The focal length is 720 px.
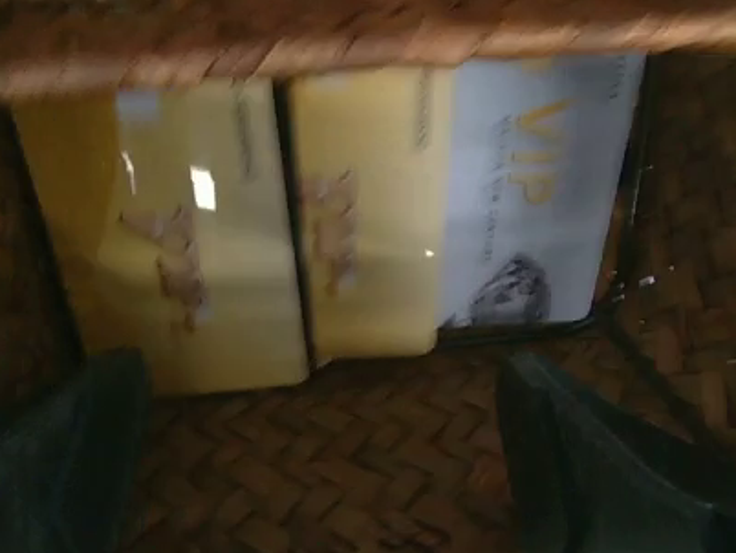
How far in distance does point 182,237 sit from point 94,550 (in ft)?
0.240

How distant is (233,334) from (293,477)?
41 millimetres

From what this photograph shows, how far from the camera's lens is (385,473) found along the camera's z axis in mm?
156

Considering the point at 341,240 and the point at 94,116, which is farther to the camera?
the point at 341,240

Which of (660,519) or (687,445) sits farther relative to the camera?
(687,445)

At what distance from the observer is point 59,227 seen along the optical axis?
0.160 metres

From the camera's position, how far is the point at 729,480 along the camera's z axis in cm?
8.0

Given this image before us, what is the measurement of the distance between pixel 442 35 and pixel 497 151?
89 millimetres

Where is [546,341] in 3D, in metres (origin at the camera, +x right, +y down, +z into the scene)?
(0.049, 0.018, 0.198)

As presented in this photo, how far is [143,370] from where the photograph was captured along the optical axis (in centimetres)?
14.4

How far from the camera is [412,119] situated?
0.162 meters

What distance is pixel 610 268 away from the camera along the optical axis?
198 millimetres

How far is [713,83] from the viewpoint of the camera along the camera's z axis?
0.150 metres

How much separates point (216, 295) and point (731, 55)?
0.123 meters

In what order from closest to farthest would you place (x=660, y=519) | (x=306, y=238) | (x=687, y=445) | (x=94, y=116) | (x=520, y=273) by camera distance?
(x=660, y=519), (x=687, y=445), (x=94, y=116), (x=306, y=238), (x=520, y=273)

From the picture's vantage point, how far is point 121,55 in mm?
86

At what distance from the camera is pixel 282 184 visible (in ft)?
0.535

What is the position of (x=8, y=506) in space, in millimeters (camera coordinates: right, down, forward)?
(-44, 28, 87)

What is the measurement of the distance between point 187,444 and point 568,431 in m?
0.099

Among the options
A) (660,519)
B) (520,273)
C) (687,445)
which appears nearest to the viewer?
(660,519)

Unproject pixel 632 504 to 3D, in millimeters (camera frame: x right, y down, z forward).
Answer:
(29, 25, 79)
